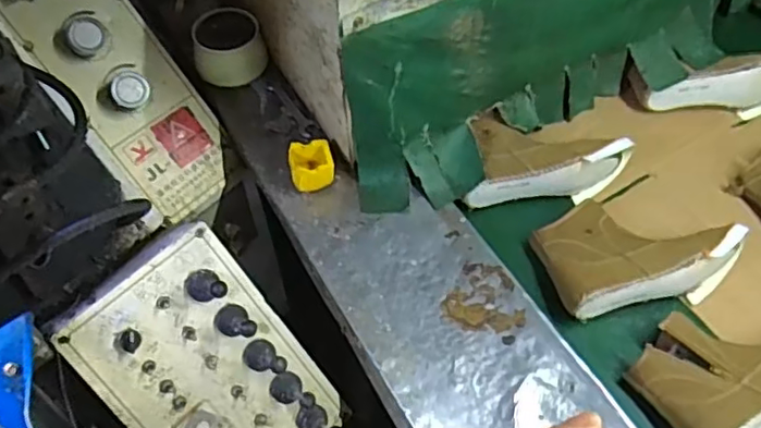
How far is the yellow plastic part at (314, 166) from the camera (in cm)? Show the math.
Edges: (312, 140), (312, 192)
Physical span ≈ 7.9 cm
Span in pixels = 192 - 140 = 52 px
Focal length ≈ 650 px
Depth = focal length * physical span / span in pixels = 650 * 7.9 / 52 = 98.8 cm
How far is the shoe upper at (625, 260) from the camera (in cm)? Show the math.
Edges: (547, 276), (744, 226)
Physical span ≈ 29.0 cm
Span in pixels = sqrt((744 - 547)^2 + (276 - 226)^2) = 203 px
Depth = focal length * physical span / span in pixels = 650 * 29.0 / 203 = 92.9 cm
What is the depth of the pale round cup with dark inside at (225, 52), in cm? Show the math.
Edges: (229, 6), (229, 88)
Physical span ≈ 14.0 cm
Span in pixels = 88 - 6 = 82 px
Depth = focal length * physical span / span in pixels = 650 * 14.0 / 82 = 111.0 cm
